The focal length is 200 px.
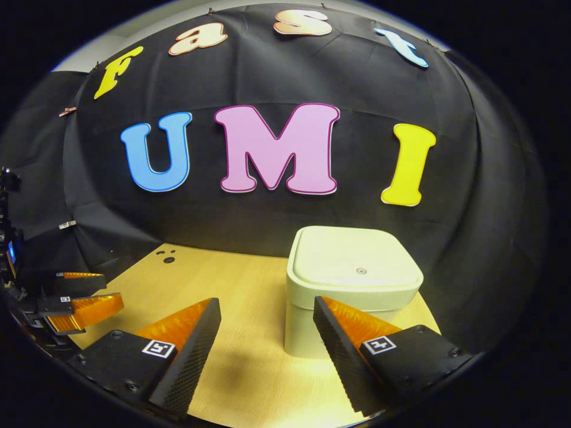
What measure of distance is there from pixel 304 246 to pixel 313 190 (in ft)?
0.956

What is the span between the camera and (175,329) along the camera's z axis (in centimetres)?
7.7

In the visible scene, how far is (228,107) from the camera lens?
45.1cm

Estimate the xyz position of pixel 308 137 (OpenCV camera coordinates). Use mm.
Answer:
(69, -237, 480)

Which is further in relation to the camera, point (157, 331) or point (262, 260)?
point (262, 260)

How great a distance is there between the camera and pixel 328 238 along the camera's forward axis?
1.105 feet

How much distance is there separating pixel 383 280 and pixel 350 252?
82mm

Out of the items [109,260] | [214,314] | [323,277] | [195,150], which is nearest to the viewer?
[214,314]

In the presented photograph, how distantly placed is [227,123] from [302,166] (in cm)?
25.8

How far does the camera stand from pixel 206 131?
0.486 metres

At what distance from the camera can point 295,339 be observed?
10.27 inches

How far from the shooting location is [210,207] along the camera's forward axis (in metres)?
0.619

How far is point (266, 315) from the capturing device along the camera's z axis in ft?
1.467

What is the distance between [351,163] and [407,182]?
203mm

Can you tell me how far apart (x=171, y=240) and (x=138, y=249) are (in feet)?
0.672

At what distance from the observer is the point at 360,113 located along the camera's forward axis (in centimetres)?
43.2

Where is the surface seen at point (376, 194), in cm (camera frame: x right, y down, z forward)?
(28.3, -6.9, 54.3)

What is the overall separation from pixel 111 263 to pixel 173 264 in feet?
1.056

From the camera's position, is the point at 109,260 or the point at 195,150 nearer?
the point at 195,150

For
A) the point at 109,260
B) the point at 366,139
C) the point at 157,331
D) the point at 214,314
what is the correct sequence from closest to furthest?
the point at 157,331 → the point at 214,314 → the point at 366,139 → the point at 109,260

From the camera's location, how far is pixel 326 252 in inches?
11.13

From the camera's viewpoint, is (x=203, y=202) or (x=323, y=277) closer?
(x=323, y=277)

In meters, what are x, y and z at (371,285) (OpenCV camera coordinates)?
(0.109, 0.098, 0.205)
